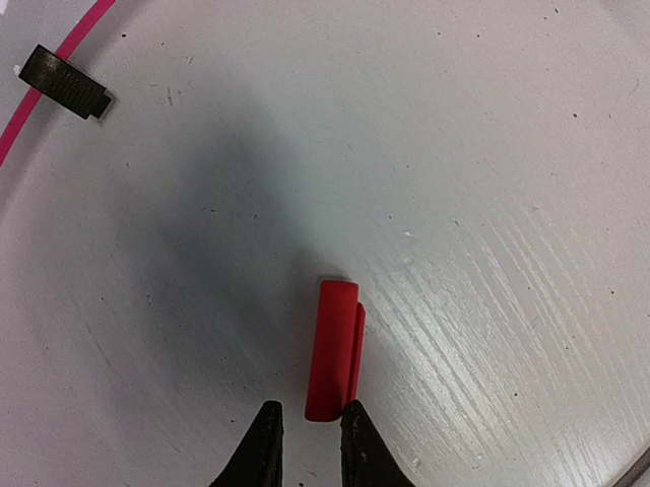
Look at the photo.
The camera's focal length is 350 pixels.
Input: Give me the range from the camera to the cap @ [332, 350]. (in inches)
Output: 4 inches.
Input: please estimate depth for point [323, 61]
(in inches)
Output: 4 inches.
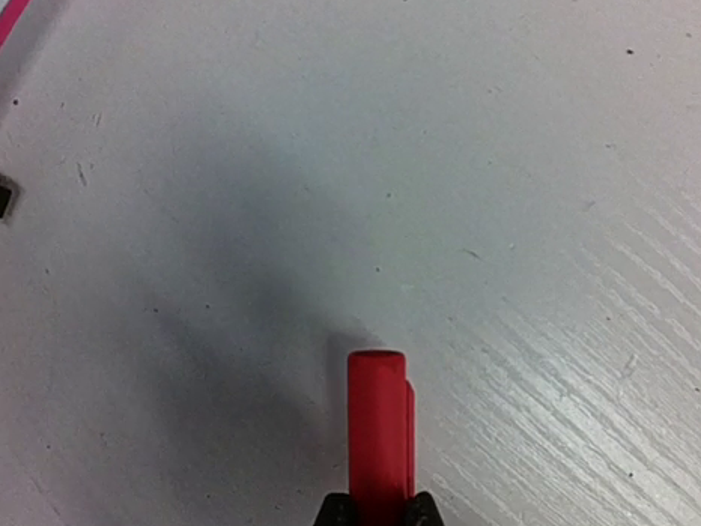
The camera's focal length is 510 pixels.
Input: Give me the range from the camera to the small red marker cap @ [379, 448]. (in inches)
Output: 3 inches.
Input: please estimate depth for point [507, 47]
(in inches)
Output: 5 inches.
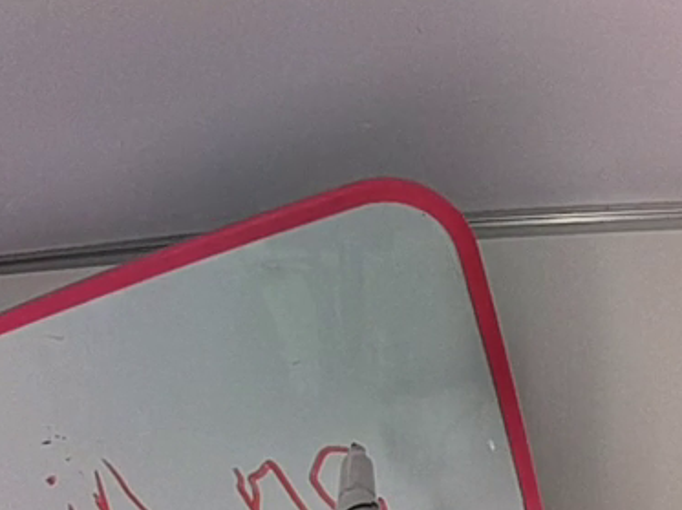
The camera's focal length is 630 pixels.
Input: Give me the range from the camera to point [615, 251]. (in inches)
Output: 18 inches.
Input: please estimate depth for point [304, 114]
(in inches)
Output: 20 inches.
